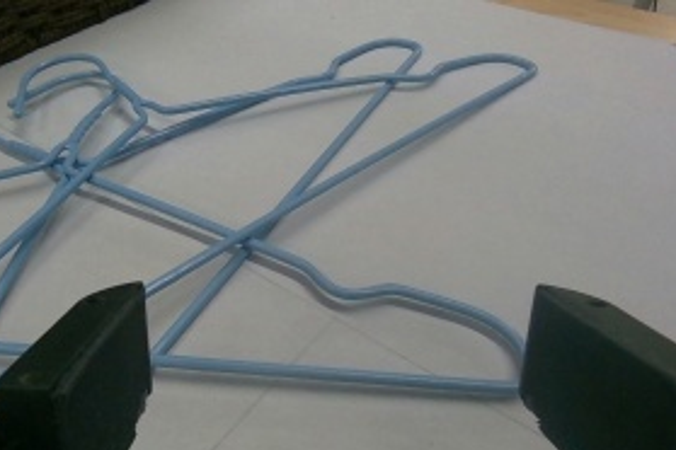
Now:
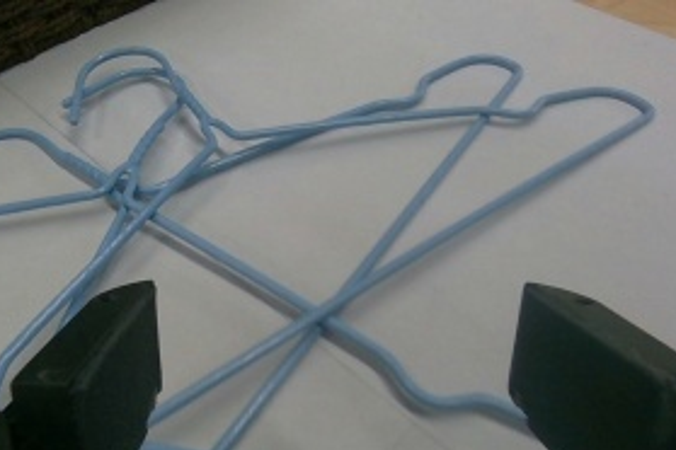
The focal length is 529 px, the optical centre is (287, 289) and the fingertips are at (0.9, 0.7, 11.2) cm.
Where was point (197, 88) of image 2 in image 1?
[131, 83]
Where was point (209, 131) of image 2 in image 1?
[141, 110]
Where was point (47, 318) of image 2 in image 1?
out of view
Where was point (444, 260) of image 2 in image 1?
[357, 190]
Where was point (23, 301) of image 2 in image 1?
out of view
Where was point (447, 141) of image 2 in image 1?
[357, 104]
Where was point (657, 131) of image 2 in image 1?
[542, 83]
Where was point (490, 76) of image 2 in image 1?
[394, 54]
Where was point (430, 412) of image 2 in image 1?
[347, 306]
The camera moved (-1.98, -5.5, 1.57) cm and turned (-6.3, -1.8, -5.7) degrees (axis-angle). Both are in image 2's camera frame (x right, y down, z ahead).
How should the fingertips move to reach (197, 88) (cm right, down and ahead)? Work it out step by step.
Match in image 1: (131, 83)
Lens distortion: small
With the camera's turn undone = (131, 83) rotated by (6.3, 1.8, 5.7) degrees = (166, 0)
Shift in y = 0 - 88 = -88 px
Pixels from centre = 0 - 289 = -289 px
Depth = (focal length * move down - pixels from centre * move ahead) / shift = (529 * (-5.5) - (-289) * 1.57) / (-88) = (-2909.5 - (-453.73)) / (-88) = -2455.77 / (-88) = 27.9 cm
Right of the camera = (x - centre x) * depth / focal length = (197 - 287) * 27.9 / 529 = -4.7 cm
Down from the camera = (y - centre y) * depth / focal length = (88 - 289) * 27.9 / 529 = -10.6 cm
From the fingertips = (right, down, depth) - fingertips = (-4.7, -10.6, 27.9) - (0.9, 0.7, 11.2) = (-5.6, -11.3, 16.7) cm
If I closed now, would that point be between the fingertips? no
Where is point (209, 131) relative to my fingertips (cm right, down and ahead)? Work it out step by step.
Match in image 1: (141, 110)
Lens distortion: small
With the camera's turn undone = (141, 110) rotated by (6.3, 1.8, 5.7) degrees = (175, 31)
Shift in y = 31 - 131 = -100 px
Pixels from centre = 31 - 289 = -258 px
Depth = (focal length * move down - pixels from centre * move ahead) / shift = (529 * (-5.5) - (-258) * 1.57) / (-100) = (-2909.5 - (-405.06)) / (-100) = -2504.44 / (-100) = 25.0 cm
Right of the camera = (x - centre x) * depth / focal length = (209 - 287) * 25.0 / 529 = -3.7 cm
Down from the camera = (y - centre y) * depth / focal length = (131 - 289) * 25.0 / 529 = -7.5 cm
From the fingertips = (right, down, depth) - fingertips = (-3.7, -7.5, 25.0) - (0.9, 0.7, 11.2) = (-4.6, -8.2, 13.8) cm
If I closed now, would that point be between the fingertips? no
